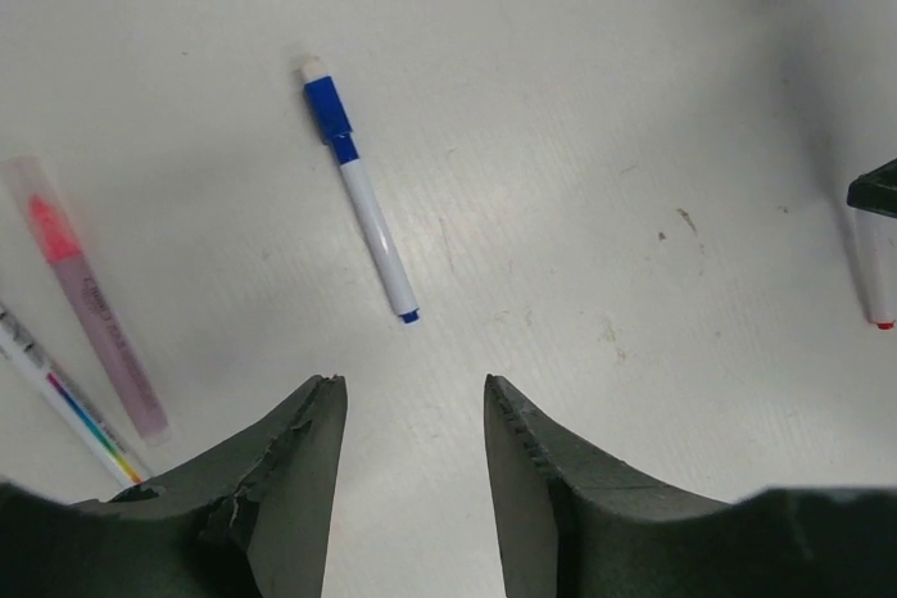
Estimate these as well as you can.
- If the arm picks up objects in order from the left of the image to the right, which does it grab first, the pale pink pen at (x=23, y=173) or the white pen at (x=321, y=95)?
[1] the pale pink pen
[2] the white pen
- 1
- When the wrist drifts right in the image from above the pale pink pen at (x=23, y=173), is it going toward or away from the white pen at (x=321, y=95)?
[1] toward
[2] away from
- 1
